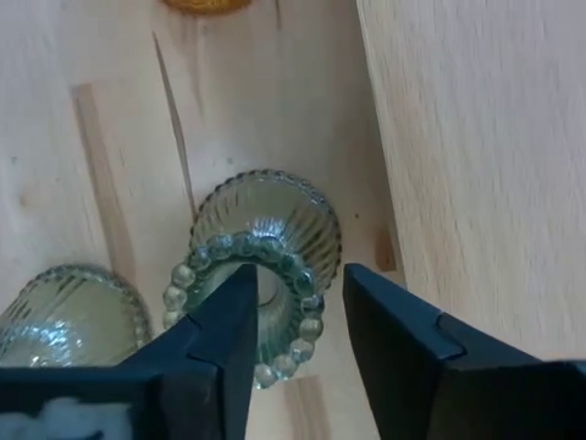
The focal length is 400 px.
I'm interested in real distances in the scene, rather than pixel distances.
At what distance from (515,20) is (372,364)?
12.5cm

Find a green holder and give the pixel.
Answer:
(263, 232)

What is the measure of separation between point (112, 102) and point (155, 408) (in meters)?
0.18

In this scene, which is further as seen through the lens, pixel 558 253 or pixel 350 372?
pixel 350 372

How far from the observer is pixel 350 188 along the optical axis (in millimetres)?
187

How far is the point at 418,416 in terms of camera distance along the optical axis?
0.226 feet

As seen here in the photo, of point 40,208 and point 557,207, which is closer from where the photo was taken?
point 557,207

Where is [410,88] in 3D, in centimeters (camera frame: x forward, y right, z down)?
(13.9, 4.0, -4.5)

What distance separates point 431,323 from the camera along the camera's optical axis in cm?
7.4

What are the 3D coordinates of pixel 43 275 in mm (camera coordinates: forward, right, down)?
(184, -121, 27)

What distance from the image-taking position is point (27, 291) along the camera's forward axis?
0.583 ft

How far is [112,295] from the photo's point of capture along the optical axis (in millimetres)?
185

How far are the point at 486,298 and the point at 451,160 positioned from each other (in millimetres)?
52

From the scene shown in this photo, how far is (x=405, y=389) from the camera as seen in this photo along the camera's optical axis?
0.239 feet

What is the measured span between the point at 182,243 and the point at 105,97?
7.7 centimetres

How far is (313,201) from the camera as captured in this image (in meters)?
0.18

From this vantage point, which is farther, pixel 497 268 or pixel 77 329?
pixel 77 329

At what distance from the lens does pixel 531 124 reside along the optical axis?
0.14 m
